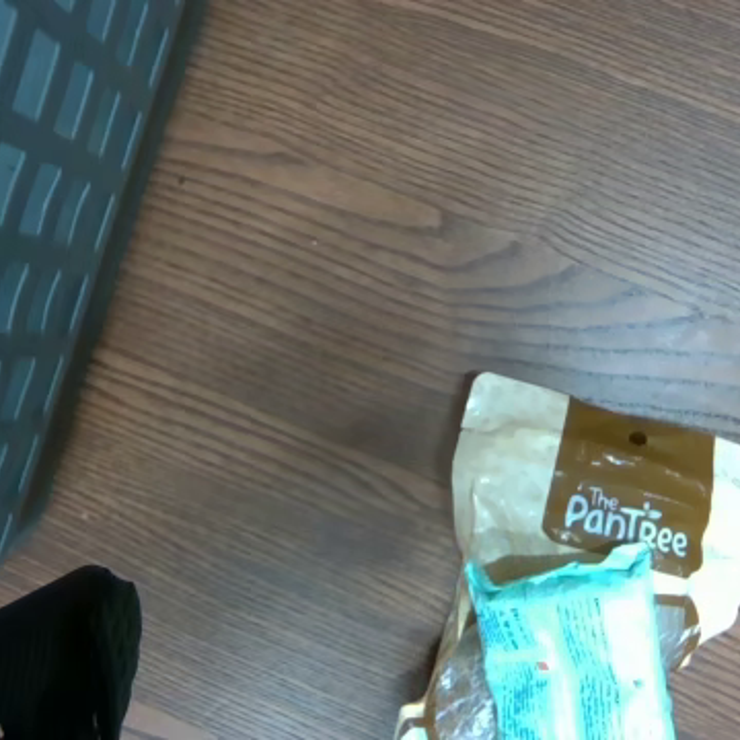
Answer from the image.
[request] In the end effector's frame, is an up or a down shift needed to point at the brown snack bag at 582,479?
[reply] down
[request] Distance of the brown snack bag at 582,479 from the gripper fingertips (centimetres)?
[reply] 19.9cm
